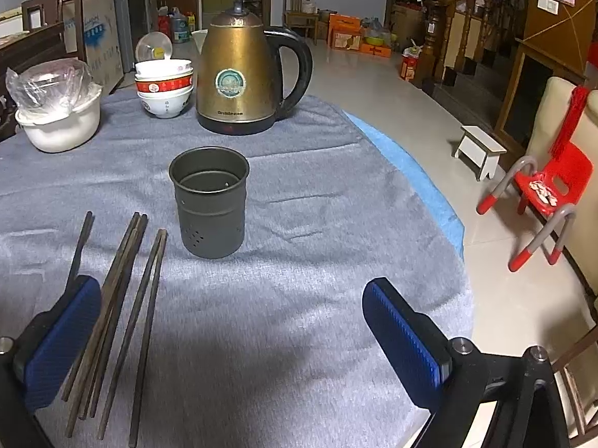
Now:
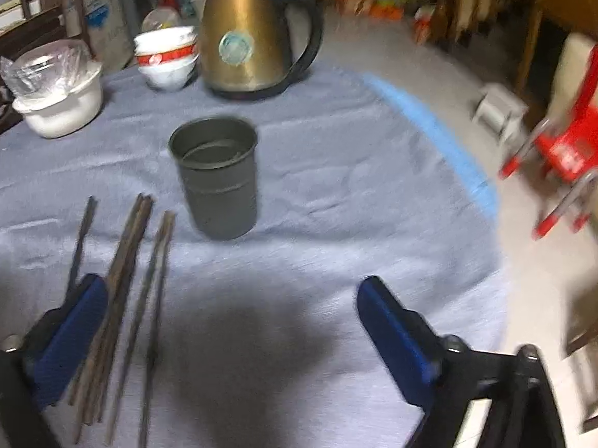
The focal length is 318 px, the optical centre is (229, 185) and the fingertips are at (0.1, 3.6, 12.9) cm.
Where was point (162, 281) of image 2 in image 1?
[155, 292]
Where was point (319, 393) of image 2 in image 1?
[294, 395]
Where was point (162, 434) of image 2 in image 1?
[151, 428]
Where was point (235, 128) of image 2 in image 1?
[229, 159]
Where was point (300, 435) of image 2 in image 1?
[276, 432]
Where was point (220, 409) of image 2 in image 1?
[205, 407]
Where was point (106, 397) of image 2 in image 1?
[99, 394]
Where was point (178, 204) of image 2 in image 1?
[170, 224]
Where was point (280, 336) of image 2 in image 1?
[259, 344]
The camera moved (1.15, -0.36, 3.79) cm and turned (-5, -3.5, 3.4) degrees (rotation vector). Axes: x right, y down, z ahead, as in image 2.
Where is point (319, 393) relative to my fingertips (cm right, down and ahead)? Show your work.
In image 1: (294, 395)
Lens distortion: large, but it has little effect on this depth
Without the rotation = (294, 395) rotated by (5, 3.5, -3.4) degrees = (322, 355)
Disparity in y = 355 − 393 = -38 px
Pixels from centre = 355 − 185 = 170 px
Depth = (focal length × move down − pixels from centre × move ahead) ÷ disparity = (318 × (-0.36) − 170 × 3.79) ÷ (-38) = (-114.48 − 644.3) ÷ (-38) = -758.78 ÷ (-38) = 20.0 cm
Right of the camera ≈ 6.9 cm
Down from the camera ≈ 16.1 cm
From the fingertips = (right, down, depth) − fingertips = (6.9, 16.1, 20.0) − (0.1, 3.6, 12.9) = (6.8, 12.5, 7.1) cm
Between the fingers? no
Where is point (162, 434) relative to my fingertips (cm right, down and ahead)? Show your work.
In image 1: (151, 428)
Lens distortion: large, but it has little effect on this depth
Without the rotation = (151, 428) rotated by (5, 3.5, -3.4) degrees = (188, 388)
Disparity in y = 388 − 434 = -46 px
Pixels from centre = 388 − 185 = 203 px
Depth = (focal length × move down − pixels from centre × move ahead) ÷ disparity = (318 × (-0.36) − 203 × 3.79) ÷ (-46) = (-114.48 − 769.37) ÷ (-46) = -883.85 ÷ (-46) = 19.2 cm
Right of the camera ≈ -5.3 cm
Down from the camera ≈ 19.9 cm
From the fingertips = (right, down, depth) − fingertips = (-5.3, 19.9, 19.2) − (0.1, 3.6, 12.9) = (-5.4, 16.3, 6.3) cm
Between the fingers? no
